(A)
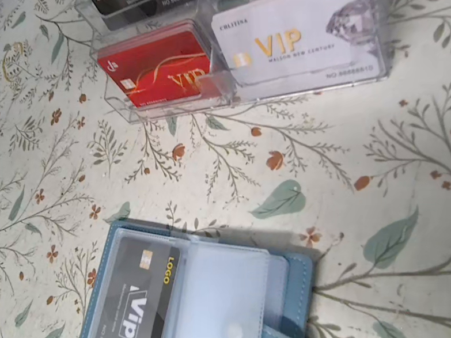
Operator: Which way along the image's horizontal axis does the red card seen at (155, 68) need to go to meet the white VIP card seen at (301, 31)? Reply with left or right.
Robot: Right.
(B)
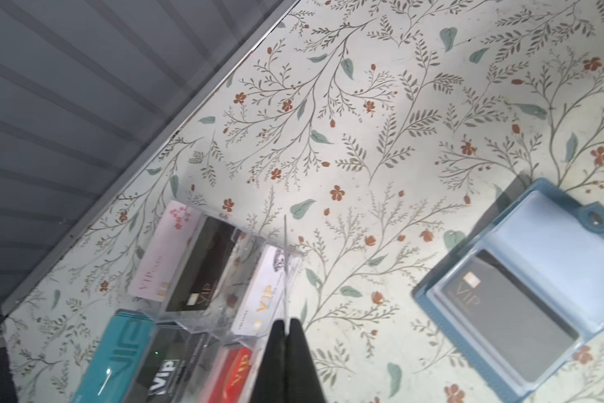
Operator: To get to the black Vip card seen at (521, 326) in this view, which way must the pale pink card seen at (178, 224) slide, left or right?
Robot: Right.
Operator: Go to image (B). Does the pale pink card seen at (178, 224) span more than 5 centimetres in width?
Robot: No.
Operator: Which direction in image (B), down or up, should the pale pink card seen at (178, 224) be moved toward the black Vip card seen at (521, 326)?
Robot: Down.
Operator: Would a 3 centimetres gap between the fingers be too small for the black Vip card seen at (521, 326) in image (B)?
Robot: Yes.
